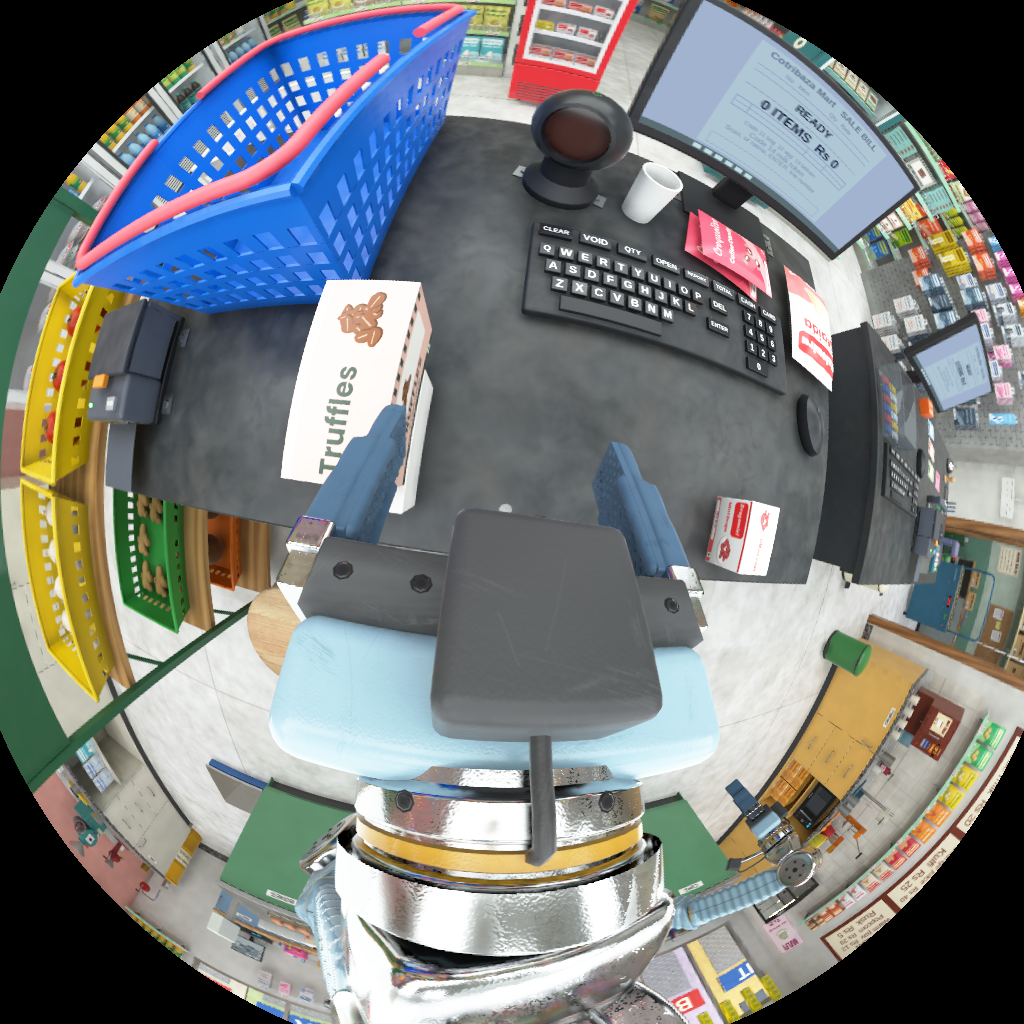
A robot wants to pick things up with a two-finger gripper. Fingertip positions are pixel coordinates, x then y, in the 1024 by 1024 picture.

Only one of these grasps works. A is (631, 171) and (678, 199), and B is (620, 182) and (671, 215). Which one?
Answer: A

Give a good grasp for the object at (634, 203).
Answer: [[628, 173], [677, 205]]

